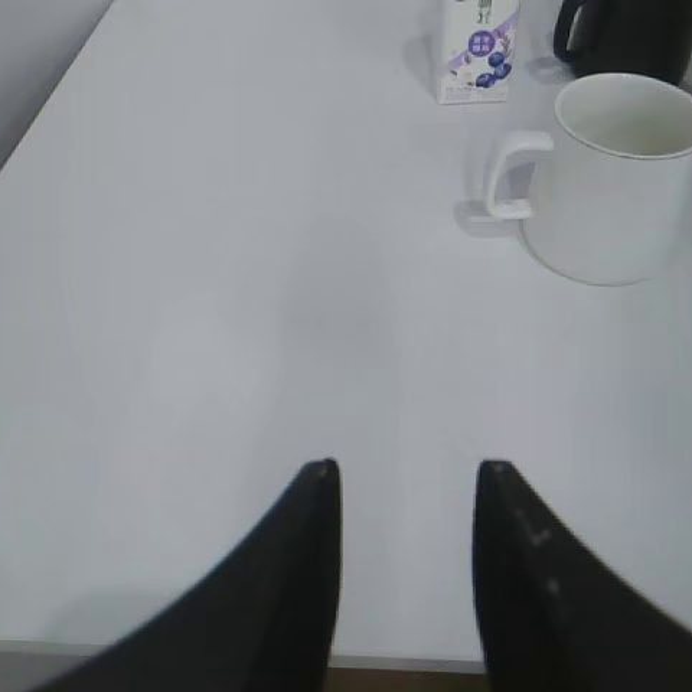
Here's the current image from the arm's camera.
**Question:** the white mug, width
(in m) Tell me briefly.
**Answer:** Around 0.100 m across.

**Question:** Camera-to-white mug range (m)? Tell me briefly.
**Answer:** Around 0.376 m.

